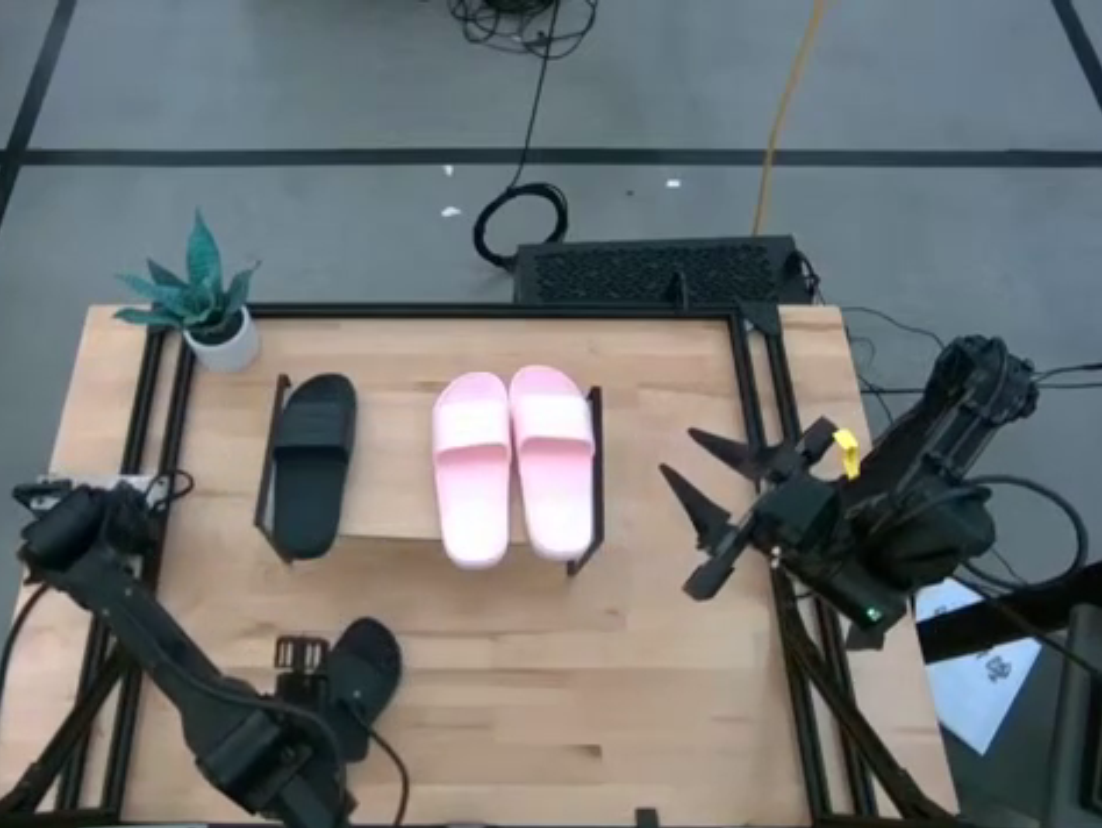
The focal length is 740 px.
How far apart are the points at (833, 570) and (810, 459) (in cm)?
9.2
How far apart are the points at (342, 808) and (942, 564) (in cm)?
51.3
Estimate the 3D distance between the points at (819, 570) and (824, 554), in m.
0.013
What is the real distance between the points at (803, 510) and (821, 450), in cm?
8.7
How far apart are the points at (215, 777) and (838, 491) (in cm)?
51.8
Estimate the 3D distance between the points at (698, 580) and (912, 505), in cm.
16.1
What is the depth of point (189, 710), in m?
0.592
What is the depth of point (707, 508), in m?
0.606
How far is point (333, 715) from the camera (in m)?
0.730
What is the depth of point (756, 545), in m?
0.601
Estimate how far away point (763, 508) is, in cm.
59.9
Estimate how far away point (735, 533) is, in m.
0.608
